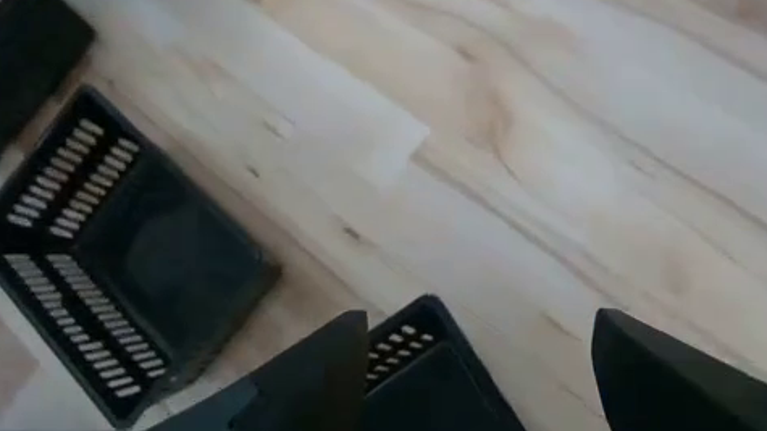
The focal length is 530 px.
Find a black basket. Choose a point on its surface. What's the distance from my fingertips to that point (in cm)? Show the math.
Where the fingertips would meet: at (492, 333), depth ~ 10.9 cm
Black basket: at (134, 275), depth ~ 32.4 cm
Forward = object depth - fingertip depth = 32.4 - 10.9 = 21.5 cm
Right of the fingertips ~ -20.1 cm
Down from the fingertips ~ 0.1 cm
Total distance = sqrt(forward**2 + right**2 + down**2) = sqrt(21.5**2 + (-20.1)**2 + 0.1**2) = 29.4 cm
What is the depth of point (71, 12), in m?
0.338
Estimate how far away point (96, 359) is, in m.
0.275
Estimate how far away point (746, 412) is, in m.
0.064
